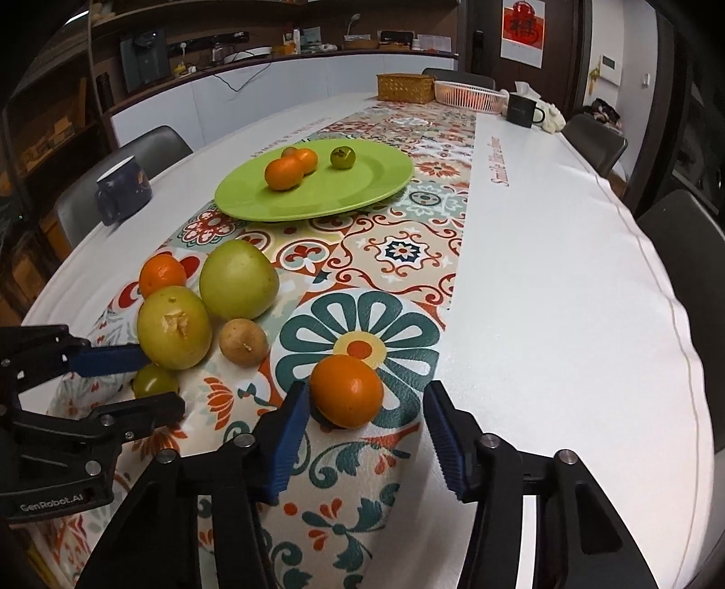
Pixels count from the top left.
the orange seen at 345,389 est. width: 0.034 m
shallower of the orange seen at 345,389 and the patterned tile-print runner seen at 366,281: The orange
